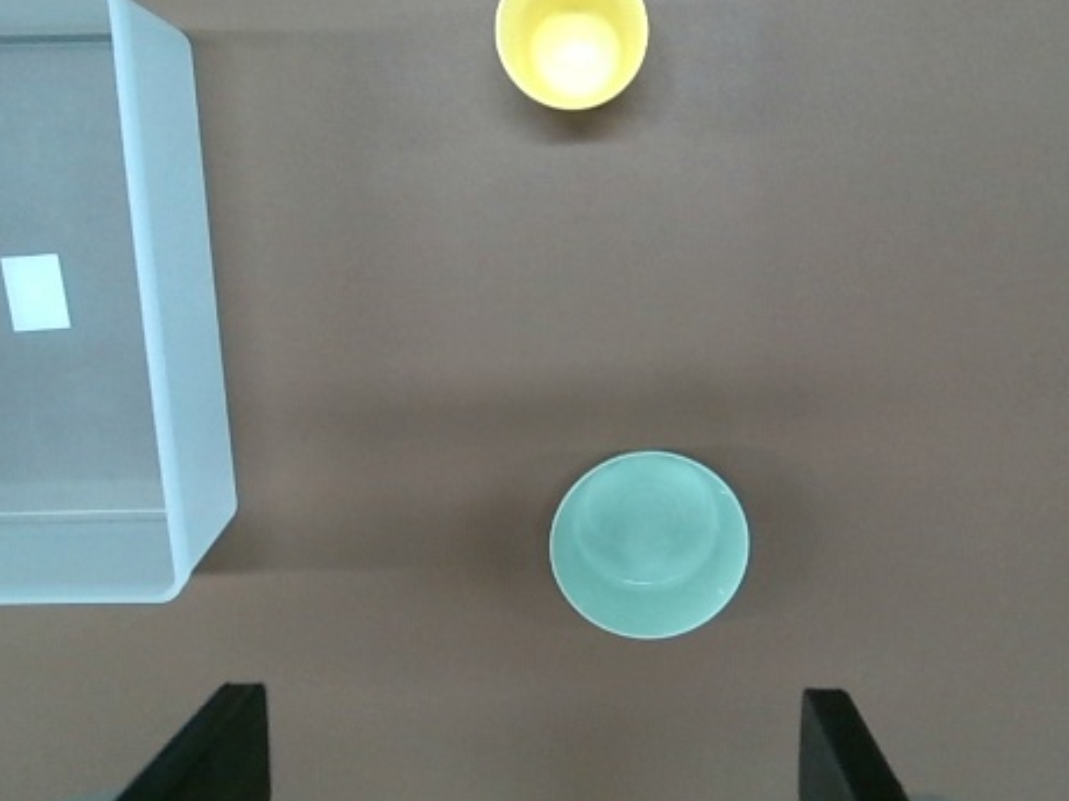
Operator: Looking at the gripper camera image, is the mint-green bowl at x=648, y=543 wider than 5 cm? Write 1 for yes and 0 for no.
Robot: 1
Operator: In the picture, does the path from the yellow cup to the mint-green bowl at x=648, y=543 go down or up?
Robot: down
